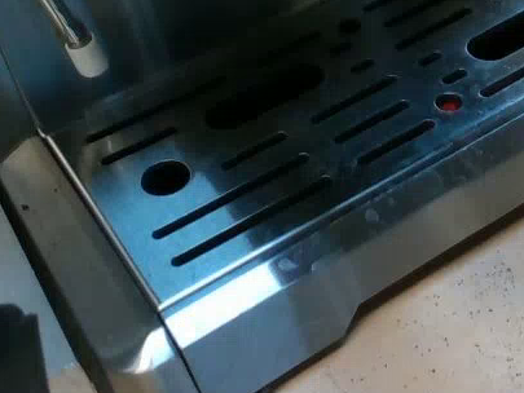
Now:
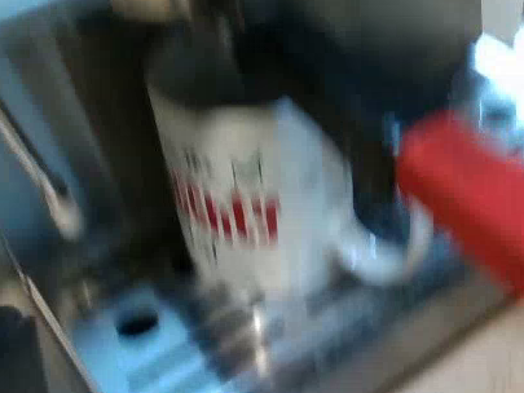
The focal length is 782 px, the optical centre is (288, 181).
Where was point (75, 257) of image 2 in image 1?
[99, 111]
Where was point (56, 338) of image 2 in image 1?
[77, 193]
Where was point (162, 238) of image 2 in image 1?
[193, 91]
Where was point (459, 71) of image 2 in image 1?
out of view
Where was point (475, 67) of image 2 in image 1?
out of view
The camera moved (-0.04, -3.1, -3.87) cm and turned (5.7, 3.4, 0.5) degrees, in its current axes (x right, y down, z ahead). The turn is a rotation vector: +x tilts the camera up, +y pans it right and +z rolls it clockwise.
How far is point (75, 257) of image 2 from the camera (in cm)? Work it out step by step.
Match in image 1: (99, 111)
Lens distortion: small
Corrected for the turn = (99, 111) rotated by (-5.7, -3.4, -0.5) degrees = (50, 190)
Shift in y = 190 - 257 = -67 px
Pixels from centre = 190 - 181 = 9 px
Depth = (focal length * move down - pixels from centre * move ahead) / shift = (782 * (-3.1) - 9 * (-3.87)) / (-67) = (-2424.2 - (-34.83)) / (-67) = -2389.37 / (-67) = 35.7 cm
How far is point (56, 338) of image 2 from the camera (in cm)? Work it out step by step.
Match in image 1: (77, 193)
Lens distortion: small
Corrected for the turn = (77, 193) rotated by (-5.7, -3.4, -0.5) degrees = (25, 274)
Shift in y = 274 - 338 = -64 px
Pixels from centre = 274 - 181 = 93 px
Depth = (focal length * move down - pixels from centre * move ahead) / shift = (782 * (-3.1) - 93 * (-3.87)) / (-64) = (-2424.2 - (-359.91)) / (-64) = -2064.29 / (-64) = 32.3 cm
